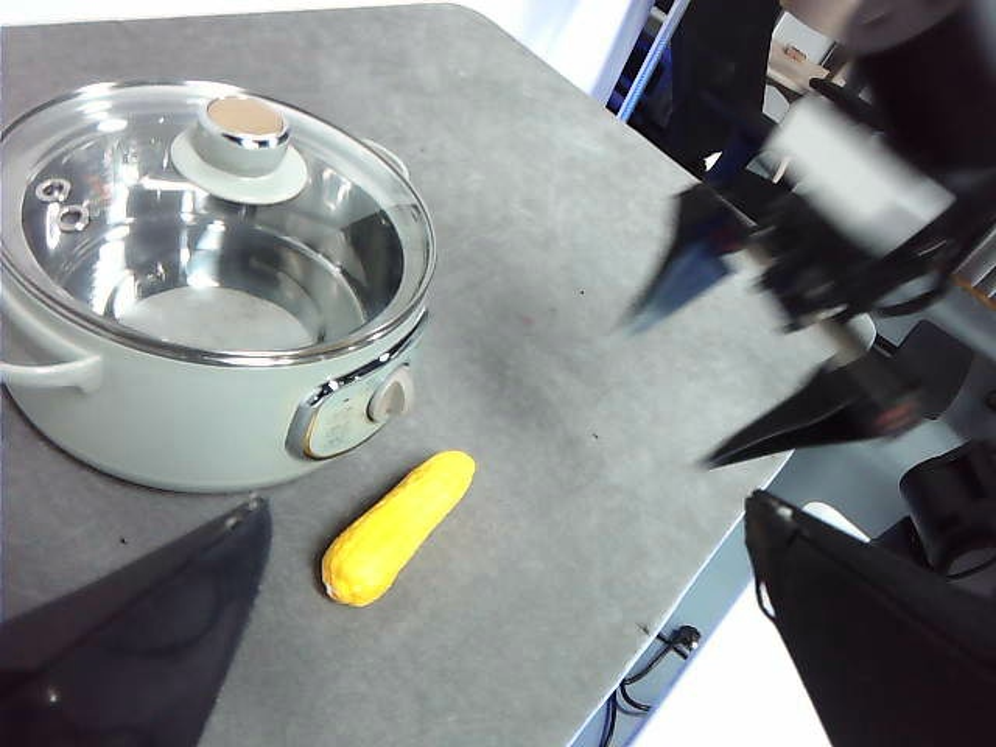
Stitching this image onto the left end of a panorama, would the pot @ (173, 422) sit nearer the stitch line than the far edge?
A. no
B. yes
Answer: A
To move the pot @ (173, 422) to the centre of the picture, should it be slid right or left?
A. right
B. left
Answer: A
